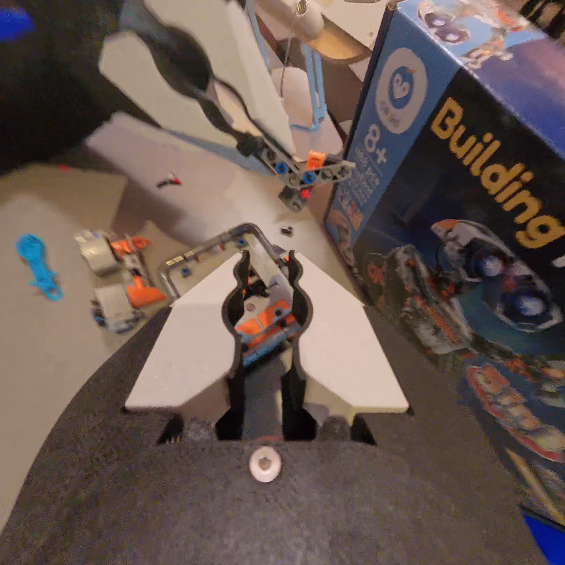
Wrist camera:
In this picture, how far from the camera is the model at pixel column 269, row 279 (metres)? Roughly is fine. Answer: The range from the camera to the model at pixel column 269, row 279 is 0.20 metres.
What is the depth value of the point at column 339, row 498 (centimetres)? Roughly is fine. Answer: From where the picture was taken, the point at column 339, row 498 is about 5 centimetres away.
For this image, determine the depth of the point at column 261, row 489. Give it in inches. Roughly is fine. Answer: Looking through the camera, the point at column 261, row 489 is about 2 inches away.
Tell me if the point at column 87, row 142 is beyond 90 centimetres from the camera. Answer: no
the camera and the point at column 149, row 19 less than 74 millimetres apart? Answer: no
